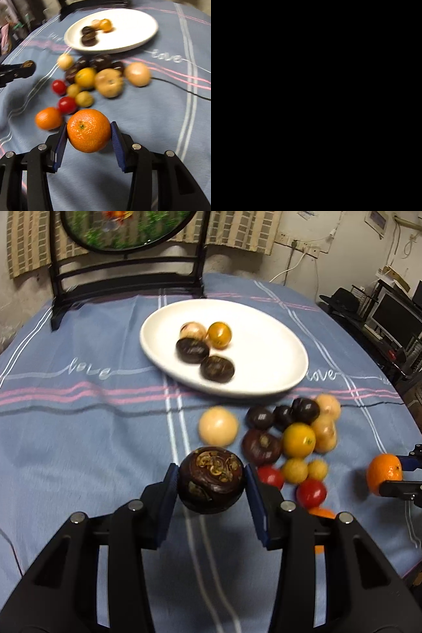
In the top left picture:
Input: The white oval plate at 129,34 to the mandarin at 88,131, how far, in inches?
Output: 10.8 inches
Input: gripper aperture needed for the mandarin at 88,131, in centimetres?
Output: 4.2 centimetres
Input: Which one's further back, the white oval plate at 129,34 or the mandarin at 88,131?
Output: the white oval plate
